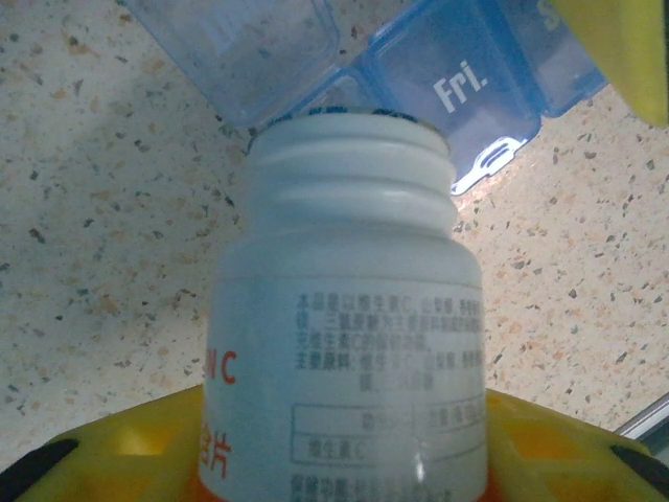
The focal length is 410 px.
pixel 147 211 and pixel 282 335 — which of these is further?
pixel 147 211

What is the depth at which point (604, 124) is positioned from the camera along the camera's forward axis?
12.0cm

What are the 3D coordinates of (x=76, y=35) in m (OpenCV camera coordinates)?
(-0.058, -0.049, 0.091)

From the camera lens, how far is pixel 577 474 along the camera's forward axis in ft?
0.182

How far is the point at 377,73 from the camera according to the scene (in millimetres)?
97

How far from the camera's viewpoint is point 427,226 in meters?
0.060

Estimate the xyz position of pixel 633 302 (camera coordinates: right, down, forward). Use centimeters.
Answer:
(10.6, 1.8, 14.2)

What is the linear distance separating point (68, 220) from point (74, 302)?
0.023m

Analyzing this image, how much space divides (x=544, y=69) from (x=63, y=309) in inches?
5.54

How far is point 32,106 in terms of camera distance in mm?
94

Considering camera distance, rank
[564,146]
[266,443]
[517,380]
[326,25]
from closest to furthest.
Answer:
[266,443] < [326,25] < [564,146] < [517,380]

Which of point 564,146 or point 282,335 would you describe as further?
point 564,146

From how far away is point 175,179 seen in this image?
0.342 ft

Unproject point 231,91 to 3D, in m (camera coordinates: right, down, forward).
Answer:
(-0.025, -0.039, 0.100)

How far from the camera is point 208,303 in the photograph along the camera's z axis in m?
0.116

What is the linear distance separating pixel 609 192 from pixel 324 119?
0.367 ft

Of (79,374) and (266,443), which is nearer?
(266,443)

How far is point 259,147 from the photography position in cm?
6.3

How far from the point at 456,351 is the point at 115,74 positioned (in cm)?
9.6

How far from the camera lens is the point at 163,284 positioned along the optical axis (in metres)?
0.112

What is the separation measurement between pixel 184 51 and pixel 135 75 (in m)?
0.013

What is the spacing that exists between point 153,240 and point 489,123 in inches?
3.63

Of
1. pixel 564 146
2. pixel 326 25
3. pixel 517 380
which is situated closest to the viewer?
pixel 326 25
